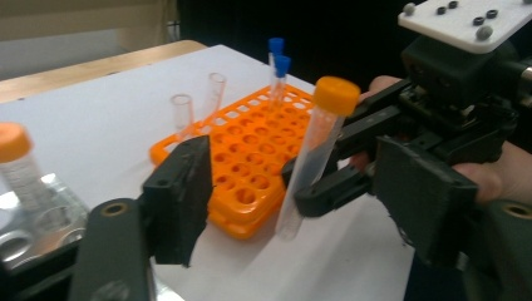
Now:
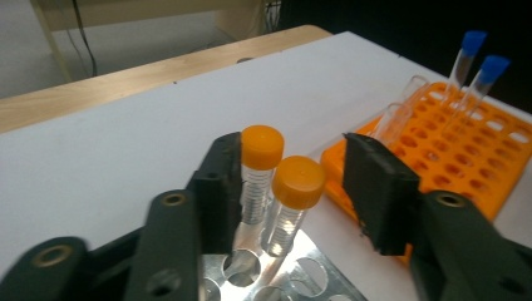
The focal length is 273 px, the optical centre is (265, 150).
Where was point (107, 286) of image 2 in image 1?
on the gripper
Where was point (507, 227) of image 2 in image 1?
hidden
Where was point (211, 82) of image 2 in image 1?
[66, 96]
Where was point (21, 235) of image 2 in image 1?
out of view
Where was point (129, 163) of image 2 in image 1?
out of view
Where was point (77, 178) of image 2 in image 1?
out of view
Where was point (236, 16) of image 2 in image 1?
[138, 35]
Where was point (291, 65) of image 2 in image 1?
[158, 76]
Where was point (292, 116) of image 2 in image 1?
[150, 121]
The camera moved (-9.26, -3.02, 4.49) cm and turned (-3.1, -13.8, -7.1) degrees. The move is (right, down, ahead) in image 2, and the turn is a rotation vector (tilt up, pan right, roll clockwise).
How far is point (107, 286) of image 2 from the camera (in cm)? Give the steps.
Match in image 1: it moves with the camera, so can't triangulate
Estimated depth ≈ 6.0 cm
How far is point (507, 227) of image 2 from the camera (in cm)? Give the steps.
Match in image 1: hidden, so can't triangulate
Estimated depth ≈ 25.8 cm
